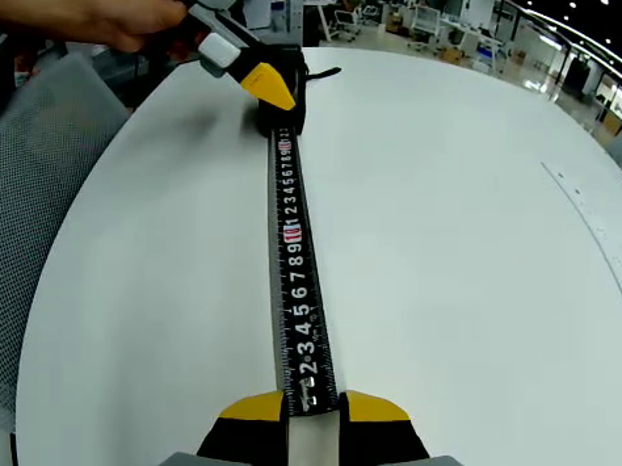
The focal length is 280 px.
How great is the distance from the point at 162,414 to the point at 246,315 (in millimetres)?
75

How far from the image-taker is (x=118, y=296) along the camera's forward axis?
0.490ft

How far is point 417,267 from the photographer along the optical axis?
0.17 meters

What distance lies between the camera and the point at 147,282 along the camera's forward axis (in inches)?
6.19

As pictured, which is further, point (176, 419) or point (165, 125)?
point (165, 125)

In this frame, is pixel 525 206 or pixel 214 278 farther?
pixel 525 206

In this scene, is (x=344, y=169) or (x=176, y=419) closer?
(x=176, y=419)

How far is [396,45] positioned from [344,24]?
0.85 m

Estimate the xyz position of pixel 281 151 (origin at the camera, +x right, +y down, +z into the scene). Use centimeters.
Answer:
(-2.5, -6.8, 22.4)

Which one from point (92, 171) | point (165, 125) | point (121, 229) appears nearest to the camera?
point (121, 229)

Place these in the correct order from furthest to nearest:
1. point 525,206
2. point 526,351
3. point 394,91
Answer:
1. point 394,91
2. point 525,206
3. point 526,351

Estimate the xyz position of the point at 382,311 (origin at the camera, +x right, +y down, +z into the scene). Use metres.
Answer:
(0.041, 0.045, 0.151)

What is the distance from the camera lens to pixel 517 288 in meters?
0.16

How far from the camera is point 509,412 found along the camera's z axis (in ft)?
0.35

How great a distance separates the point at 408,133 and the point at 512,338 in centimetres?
22.9

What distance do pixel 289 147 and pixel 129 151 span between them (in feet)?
0.63

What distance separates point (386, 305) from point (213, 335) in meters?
0.10

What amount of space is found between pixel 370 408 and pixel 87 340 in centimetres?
17.4

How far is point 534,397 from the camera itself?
0.362ft

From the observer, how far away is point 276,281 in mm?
152

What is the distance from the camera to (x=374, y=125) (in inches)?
11.21

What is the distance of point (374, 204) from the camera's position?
0.20 meters

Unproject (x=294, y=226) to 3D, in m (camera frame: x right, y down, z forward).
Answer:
(-0.010, -0.004, 0.173)
